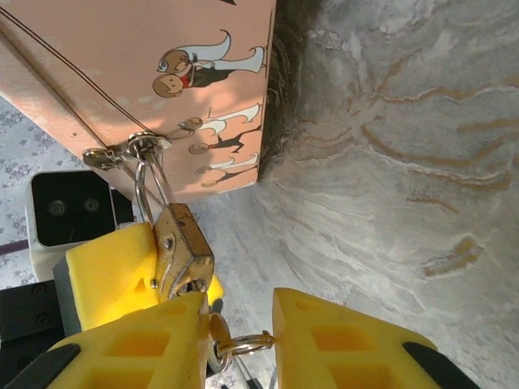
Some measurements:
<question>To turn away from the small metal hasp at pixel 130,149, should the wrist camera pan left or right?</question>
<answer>right</answer>
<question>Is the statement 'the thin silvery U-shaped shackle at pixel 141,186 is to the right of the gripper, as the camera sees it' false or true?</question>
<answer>false</answer>
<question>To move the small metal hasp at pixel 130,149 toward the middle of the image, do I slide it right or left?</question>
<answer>right</answer>
